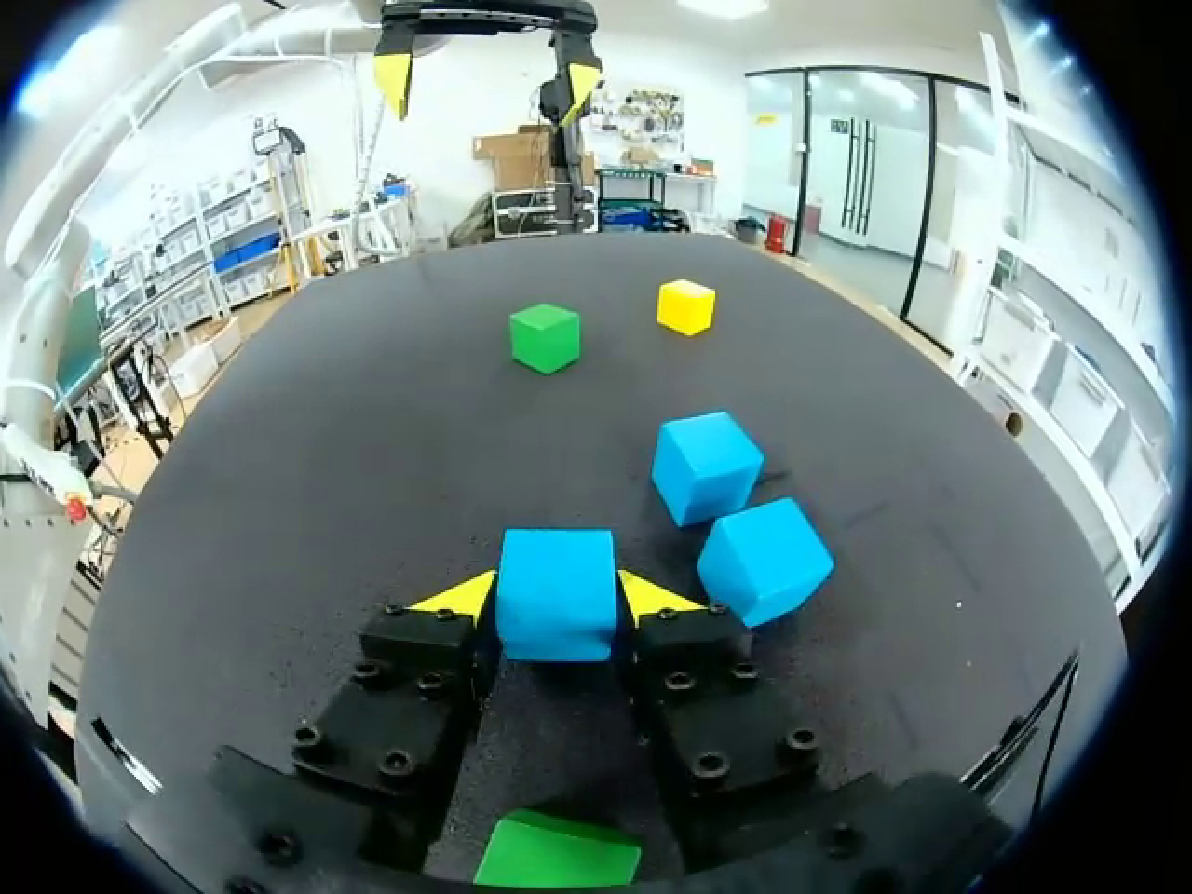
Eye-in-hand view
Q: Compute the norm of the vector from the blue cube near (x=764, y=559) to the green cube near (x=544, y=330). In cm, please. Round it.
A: Best guess: 16 cm.
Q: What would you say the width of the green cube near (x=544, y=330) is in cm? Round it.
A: Roughly 4 cm.
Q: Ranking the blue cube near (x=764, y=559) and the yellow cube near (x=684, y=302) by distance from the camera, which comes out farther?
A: The yellow cube is deeper.
